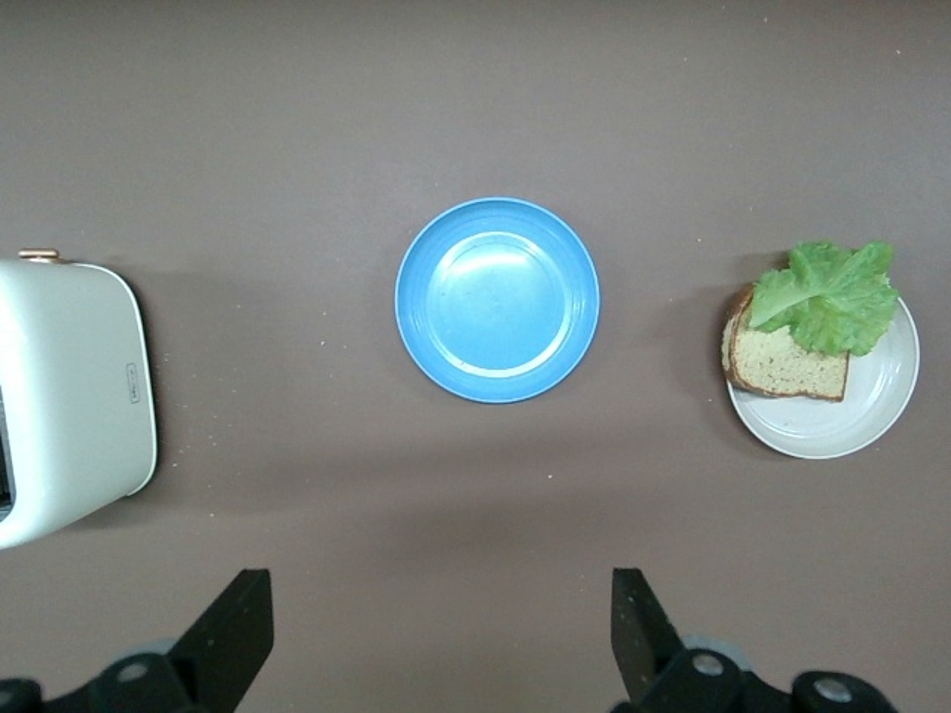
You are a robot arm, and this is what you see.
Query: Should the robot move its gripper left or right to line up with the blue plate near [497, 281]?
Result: Right
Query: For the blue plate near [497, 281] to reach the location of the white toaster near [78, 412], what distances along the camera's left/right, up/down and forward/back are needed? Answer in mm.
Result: 340 mm to the left, 121 mm down and 117 mm back
